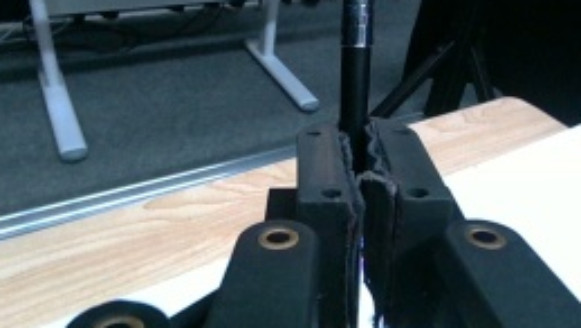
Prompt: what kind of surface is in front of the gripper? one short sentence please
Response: it's a light wood-grain tabletop with something white covering part of it.

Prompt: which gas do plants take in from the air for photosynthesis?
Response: carbon dioxide

Prompt: How far do you reckon point [384, 3] is from the rod at [353, 21], in m? Digits only.
Response: 2.54

Prompt: Is point [384, 3] nearer the camera than point [247, 250], or is it the reverse?
Response: point [247, 250]

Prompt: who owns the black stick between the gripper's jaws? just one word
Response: unknown

Prompt: Which of the rod at [353, 21] or point [220, 28] is the shorter distance from the camera?
Response: rod at [353, 21]

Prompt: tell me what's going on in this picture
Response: a black gripper with two jaws is reaching over a light wood-look table, with a dark stick-like object standing upright between or just behind the jaws. beyond the table there's a grey carpeted floor with pale metal furniture legs on it. a dark stand-like shape sits in the background on the right.

Prompt: Does point [530, 43] sit beyond the 0.5 meters mark from the camera? Return a boolean.
Response: True

